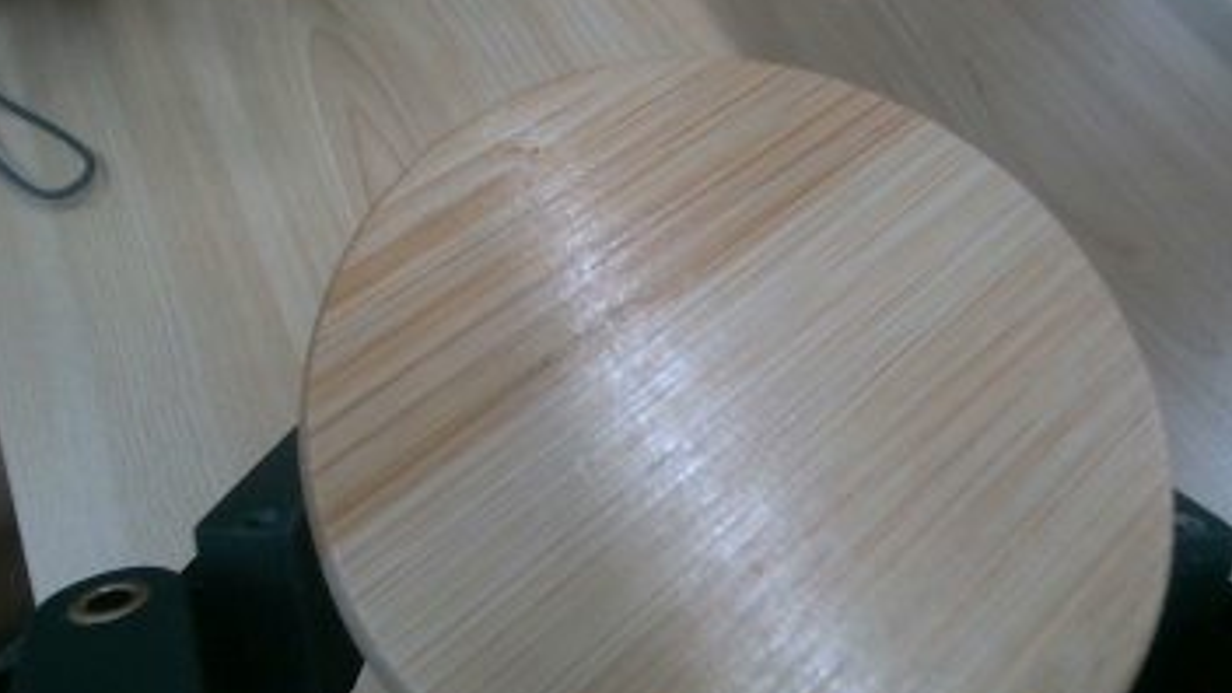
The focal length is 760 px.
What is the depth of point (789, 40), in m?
0.31
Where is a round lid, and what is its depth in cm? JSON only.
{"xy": [740, 477], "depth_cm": 6.6}
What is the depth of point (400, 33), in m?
0.30
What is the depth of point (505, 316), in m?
0.07
